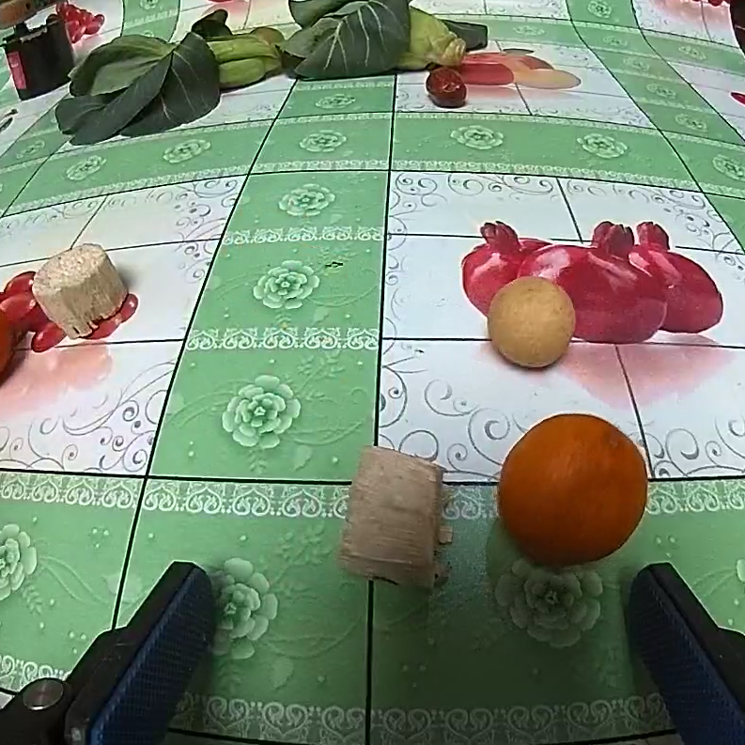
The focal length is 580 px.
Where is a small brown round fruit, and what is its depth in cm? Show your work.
Position in the image: (530, 318)
Opposite edges: (531, 276), (531, 367)
Size in the image = 367 - 276 = 91 px
True size ≈ 2.4 cm
Depth = focal length * true size / size in the image = 580 * 2.4 / 91 = 15.3 cm
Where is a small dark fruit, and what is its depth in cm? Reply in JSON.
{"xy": [446, 88], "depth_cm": 25.2}
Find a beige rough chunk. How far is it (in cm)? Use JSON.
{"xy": [76, 284], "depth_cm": 15.4}
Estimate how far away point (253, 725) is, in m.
0.102
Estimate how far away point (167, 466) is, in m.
0.139
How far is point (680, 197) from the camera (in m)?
0.215
